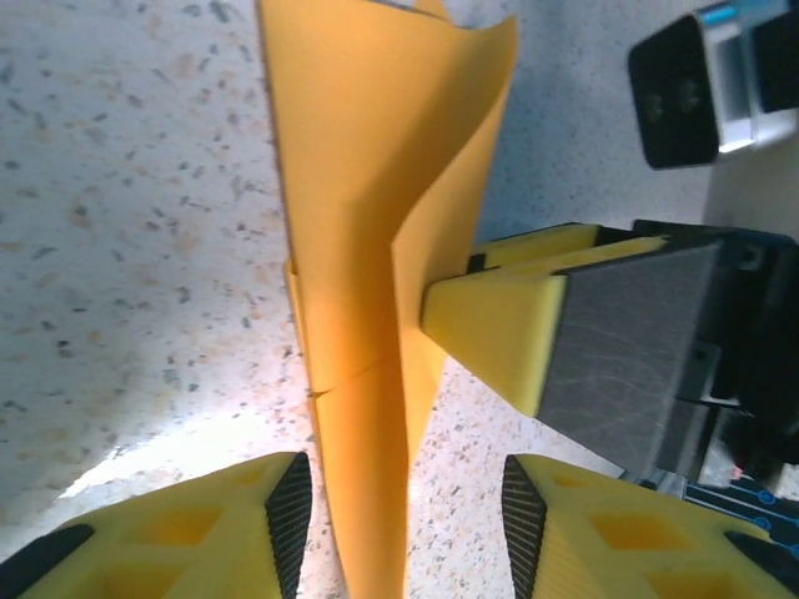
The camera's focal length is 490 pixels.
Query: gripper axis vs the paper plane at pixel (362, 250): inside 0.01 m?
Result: No.
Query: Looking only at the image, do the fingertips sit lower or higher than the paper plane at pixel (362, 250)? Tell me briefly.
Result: The fingertips are lower in the image.
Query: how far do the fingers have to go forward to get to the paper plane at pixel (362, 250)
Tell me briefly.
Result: Looks like 0.065 m.
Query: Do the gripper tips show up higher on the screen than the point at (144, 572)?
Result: Yes.
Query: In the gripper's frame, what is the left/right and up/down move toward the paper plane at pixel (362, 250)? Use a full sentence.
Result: It's 0.013 m to the left and 0.021 m up in the gripper's frame.
